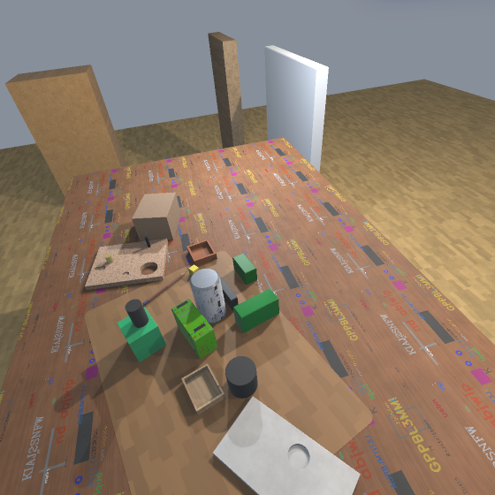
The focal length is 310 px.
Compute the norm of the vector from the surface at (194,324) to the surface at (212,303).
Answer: around 6.3 centimeters
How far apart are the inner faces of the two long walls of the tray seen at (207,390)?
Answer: around 5.1 centimeters
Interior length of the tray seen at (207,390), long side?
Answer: around 6.6 centimeters
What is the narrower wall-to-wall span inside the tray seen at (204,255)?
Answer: around 5.5 centimeters
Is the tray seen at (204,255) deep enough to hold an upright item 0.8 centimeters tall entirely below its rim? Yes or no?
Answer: yes
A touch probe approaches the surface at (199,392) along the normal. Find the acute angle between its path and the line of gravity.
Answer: around 0 degrees
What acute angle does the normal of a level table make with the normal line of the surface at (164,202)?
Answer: around 0 degrees
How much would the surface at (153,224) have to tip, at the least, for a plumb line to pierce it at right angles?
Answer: around 90 degrees
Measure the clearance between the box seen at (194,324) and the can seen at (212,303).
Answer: around 0.7 centimeters
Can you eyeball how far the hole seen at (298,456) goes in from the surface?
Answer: around 0.5 centimeters
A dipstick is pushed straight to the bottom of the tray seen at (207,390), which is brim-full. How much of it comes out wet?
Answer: around 1.4 centimeters
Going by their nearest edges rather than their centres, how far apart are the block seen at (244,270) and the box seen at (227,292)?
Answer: around 5.3 centimeters
